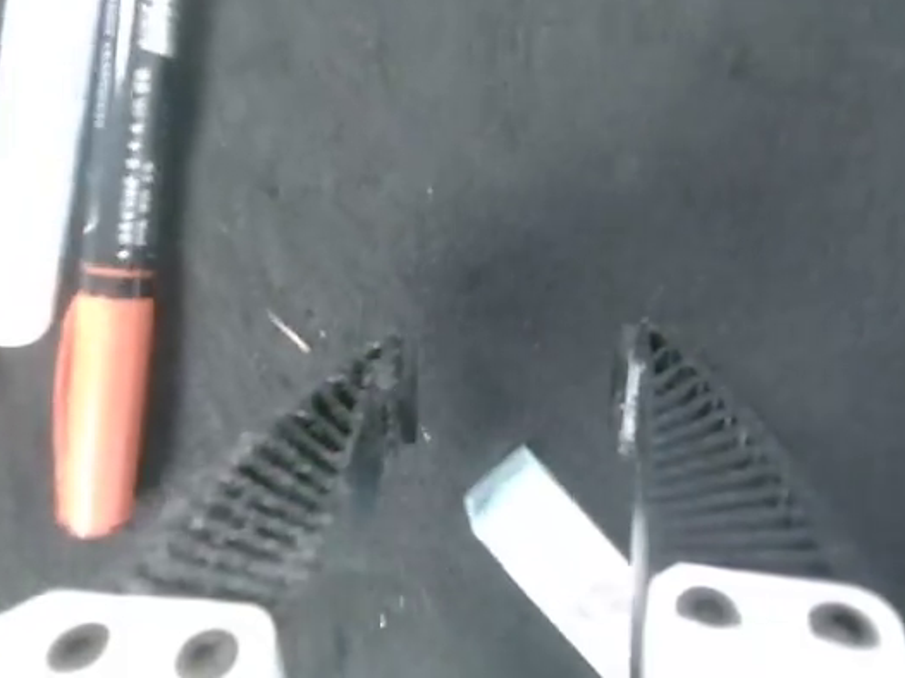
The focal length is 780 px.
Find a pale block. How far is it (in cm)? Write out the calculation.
Position in the image: (534, 532)
Opposite edges: (530, 598), (602, 535)
Size in the image = √((602 − 530)² + (598 − 535)²) = 96 px
Real size ≈ 1.8 cm
Distance from the camera = focal length × real size / size in the image = 780 × 1.8 / 96 = 14.6 cm
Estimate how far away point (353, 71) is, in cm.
13.9
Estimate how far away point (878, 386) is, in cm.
15.0
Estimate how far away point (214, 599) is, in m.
0.079
